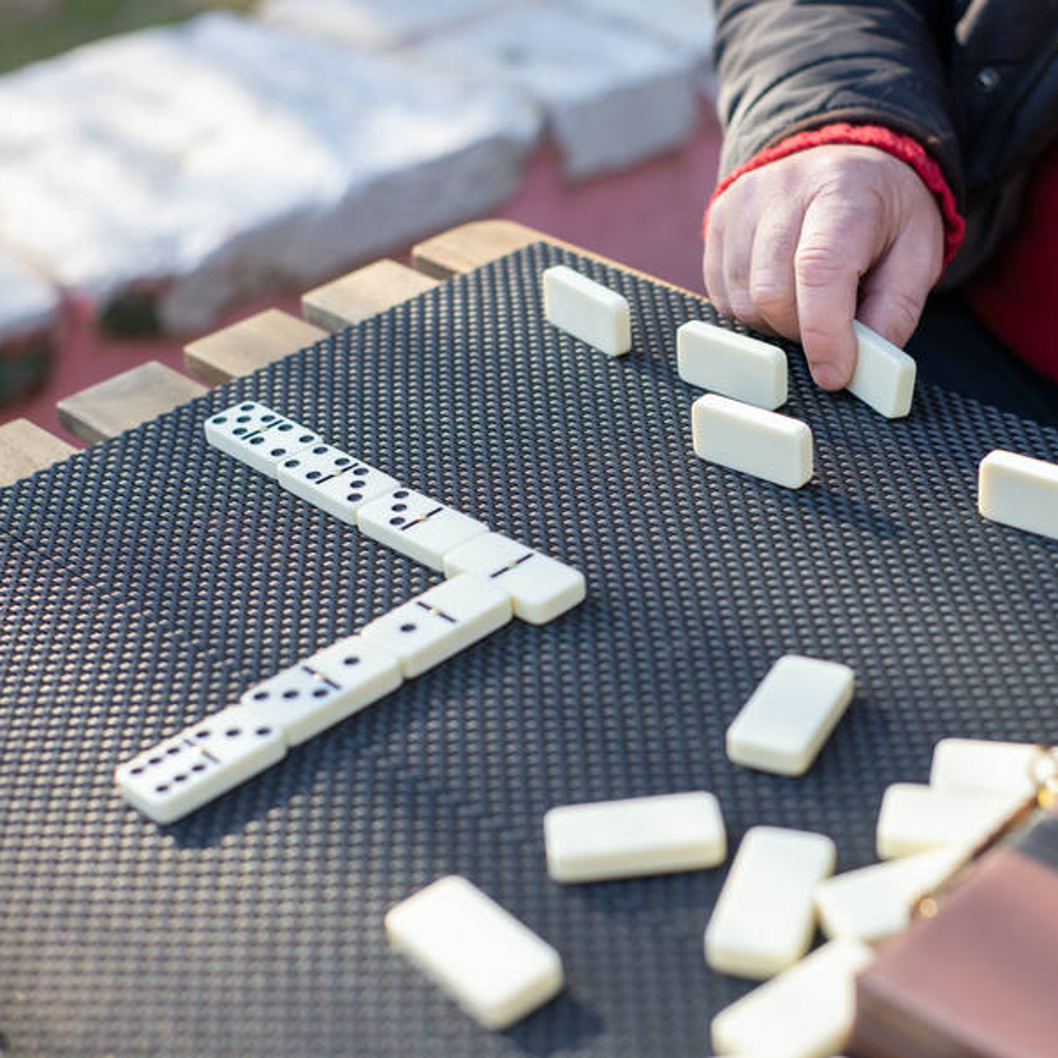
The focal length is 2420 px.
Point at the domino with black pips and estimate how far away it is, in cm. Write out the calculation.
Location: (199, 763)
Endpoints: (125, 798), (277, 727)
Apparent size = √((277 − 125)² + (798 − 727)²) = 168 px
Actual size ≈ 4.5 cm
Depth = focal length × actual size / apparent size = 2420 × 4.5 / 168 = 64.8 cm
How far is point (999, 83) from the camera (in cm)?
90.3
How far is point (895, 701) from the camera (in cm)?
67.2
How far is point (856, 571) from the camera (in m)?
0.72
